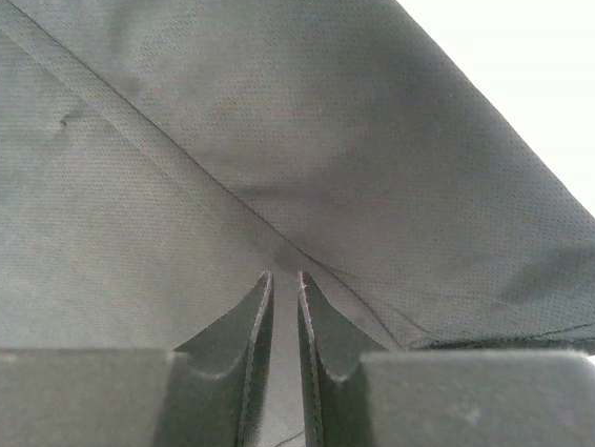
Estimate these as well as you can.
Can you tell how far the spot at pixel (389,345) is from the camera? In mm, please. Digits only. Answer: 173
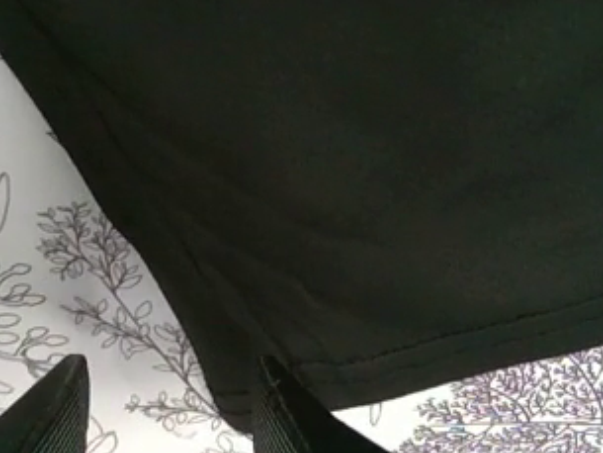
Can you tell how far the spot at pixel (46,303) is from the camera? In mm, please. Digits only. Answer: 148
